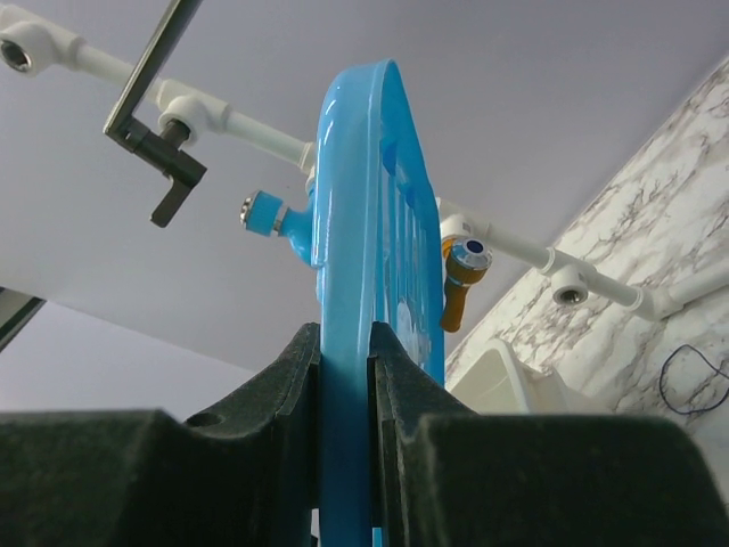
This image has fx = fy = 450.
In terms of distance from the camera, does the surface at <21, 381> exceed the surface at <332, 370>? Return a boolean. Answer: True
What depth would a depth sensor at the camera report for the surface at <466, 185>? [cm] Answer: 79.7 centimetres
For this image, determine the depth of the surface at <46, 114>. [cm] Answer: 75.8 centimetres
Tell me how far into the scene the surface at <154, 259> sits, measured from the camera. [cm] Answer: 94.3 centimetres
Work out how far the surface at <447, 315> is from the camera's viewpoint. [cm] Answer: 42.0 centimetres
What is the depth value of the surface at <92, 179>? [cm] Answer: 83.2 centimetres
